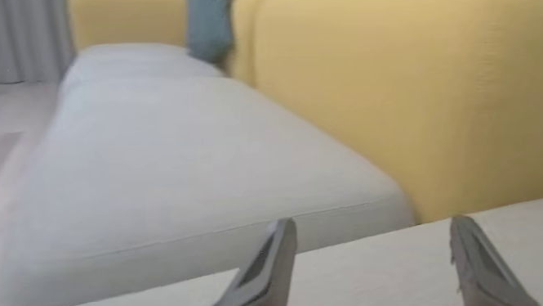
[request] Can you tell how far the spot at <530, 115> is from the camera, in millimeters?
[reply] 562mm.
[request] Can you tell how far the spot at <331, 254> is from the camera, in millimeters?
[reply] 389mm.
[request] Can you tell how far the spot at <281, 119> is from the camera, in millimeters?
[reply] 975mm.
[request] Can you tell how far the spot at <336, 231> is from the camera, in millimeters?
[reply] 565mm.
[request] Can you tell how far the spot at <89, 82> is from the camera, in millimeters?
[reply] 1395mm.
